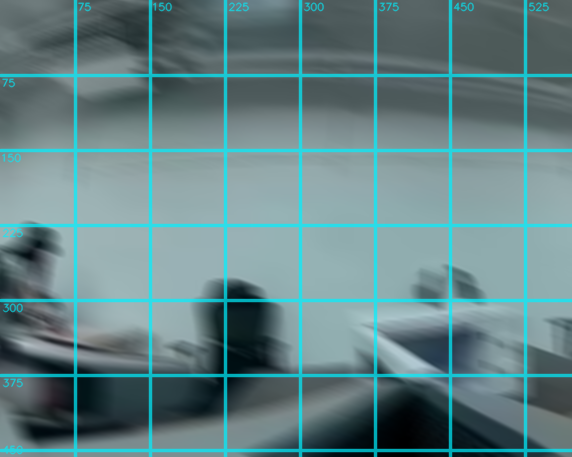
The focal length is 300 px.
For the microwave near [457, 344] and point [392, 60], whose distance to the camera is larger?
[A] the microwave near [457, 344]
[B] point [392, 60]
[B]
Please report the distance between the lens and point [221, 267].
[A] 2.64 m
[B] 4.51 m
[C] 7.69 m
[A]
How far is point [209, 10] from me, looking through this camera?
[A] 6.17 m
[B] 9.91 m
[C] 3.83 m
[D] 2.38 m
[D]
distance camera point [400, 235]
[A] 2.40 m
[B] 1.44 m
[A]
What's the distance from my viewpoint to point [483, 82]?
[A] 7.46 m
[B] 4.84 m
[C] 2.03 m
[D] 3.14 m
[C]
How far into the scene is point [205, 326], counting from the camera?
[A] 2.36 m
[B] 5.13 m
[A]
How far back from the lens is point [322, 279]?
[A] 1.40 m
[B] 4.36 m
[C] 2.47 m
[C]
